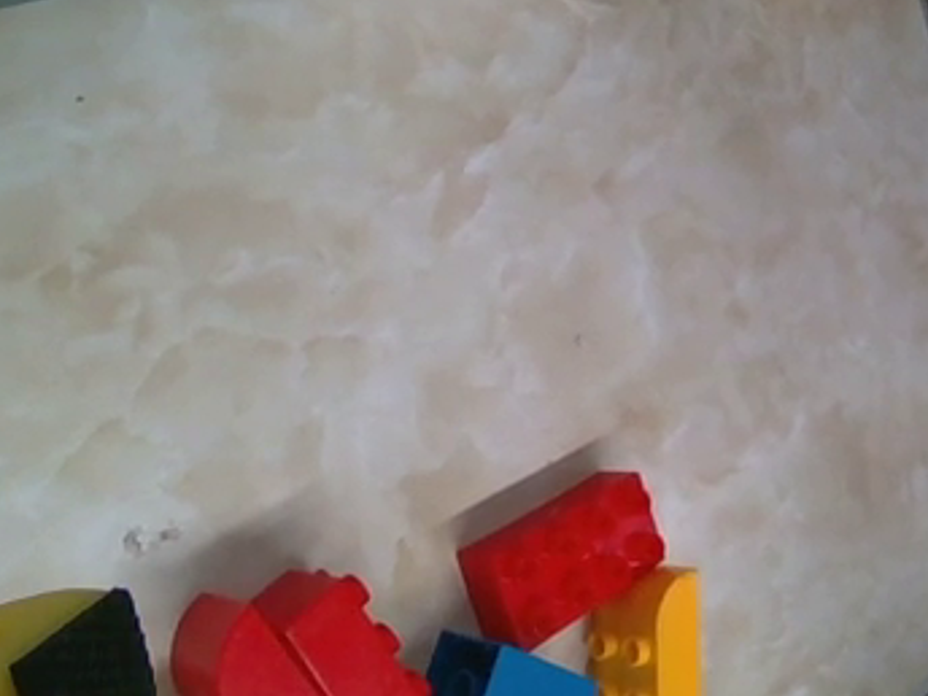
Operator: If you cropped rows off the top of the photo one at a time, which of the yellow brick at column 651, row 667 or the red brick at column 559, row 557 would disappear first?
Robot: the red brick
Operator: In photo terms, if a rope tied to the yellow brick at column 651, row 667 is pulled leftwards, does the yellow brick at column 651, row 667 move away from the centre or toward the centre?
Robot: toward the centre
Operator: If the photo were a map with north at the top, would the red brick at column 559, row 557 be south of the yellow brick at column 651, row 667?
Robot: no
